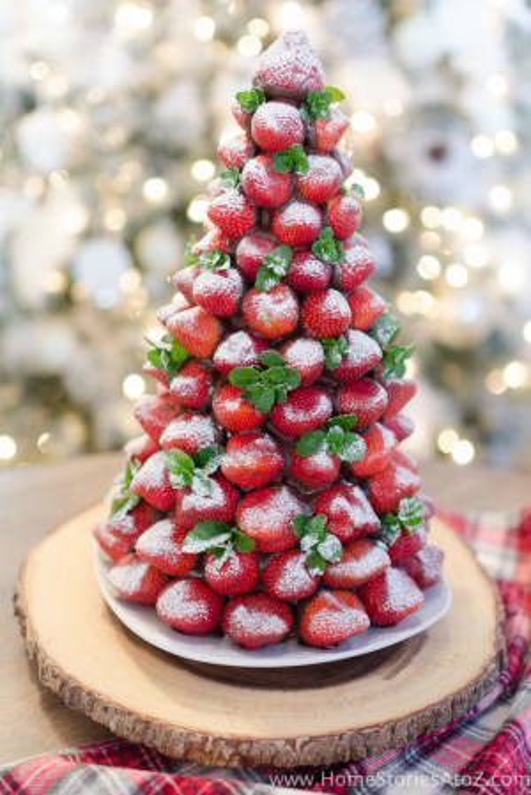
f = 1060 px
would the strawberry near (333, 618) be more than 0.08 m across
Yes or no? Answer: No
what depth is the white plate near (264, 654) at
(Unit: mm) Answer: 599 mm
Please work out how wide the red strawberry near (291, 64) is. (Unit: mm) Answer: 37 mm
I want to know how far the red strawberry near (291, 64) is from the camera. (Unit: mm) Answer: 605 mm
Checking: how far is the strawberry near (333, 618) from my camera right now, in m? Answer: 0.599 m
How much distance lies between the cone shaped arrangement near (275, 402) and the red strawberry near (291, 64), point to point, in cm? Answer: 19.4 cm
